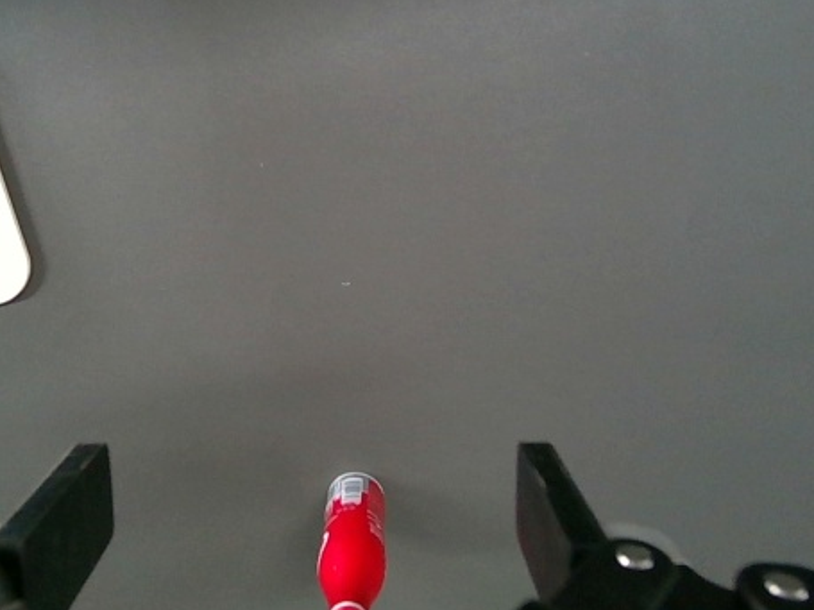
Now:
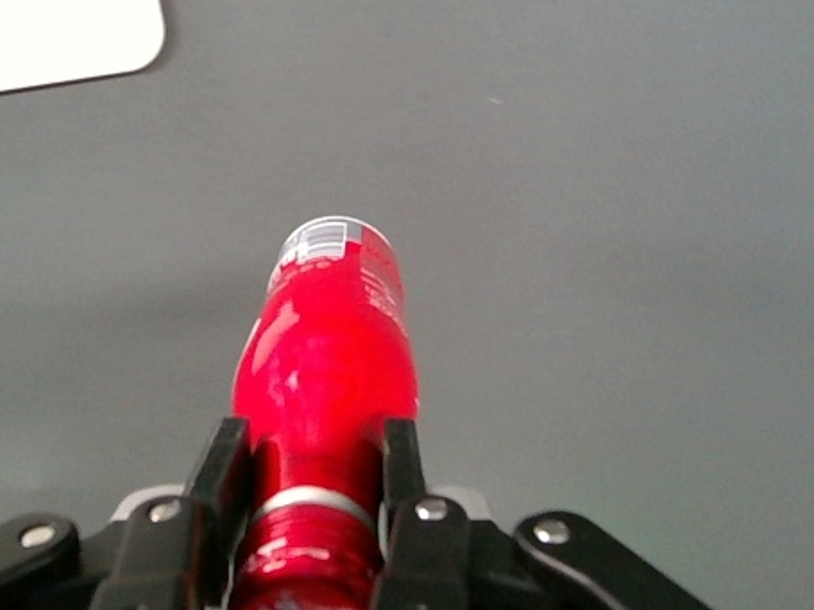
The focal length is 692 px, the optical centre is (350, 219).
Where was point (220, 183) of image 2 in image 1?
[102, 392]
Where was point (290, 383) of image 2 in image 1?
moved
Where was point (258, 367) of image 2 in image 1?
moved
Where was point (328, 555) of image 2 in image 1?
moved
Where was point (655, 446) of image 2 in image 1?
hidden
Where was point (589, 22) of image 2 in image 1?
[420, 201]
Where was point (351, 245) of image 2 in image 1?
moved
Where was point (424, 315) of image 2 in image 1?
[316, 492]
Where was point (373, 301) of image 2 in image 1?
moved
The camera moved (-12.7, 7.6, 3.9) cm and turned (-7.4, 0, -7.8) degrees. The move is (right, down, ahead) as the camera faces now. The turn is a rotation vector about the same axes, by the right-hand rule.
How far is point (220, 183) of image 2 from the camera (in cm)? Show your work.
Match in image 1: (102, 392)
Lens distortion: small
Corrected for the turn = (102, 392) rotated by (7.4, 0, 7.8) degrees = (92, 266)
Parallax in x = 92 − 220 = -128 px
Pixels from centre = 92 − 350 = -258 px
Depth = (focal length × move right − pixels from centre × move ahead) ÷ parallax = (692 × (-12.7) − (-258) × 3.9) ÷ (-128) = (-8788.4 − (-1006.2)) ÷ (-128) = -7782.2 ÷ (-128) = 60.8 cm
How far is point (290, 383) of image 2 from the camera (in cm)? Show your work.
Match in image 1: it moved, so can't triangulate
Depth by eye ≈ 16.1 cm
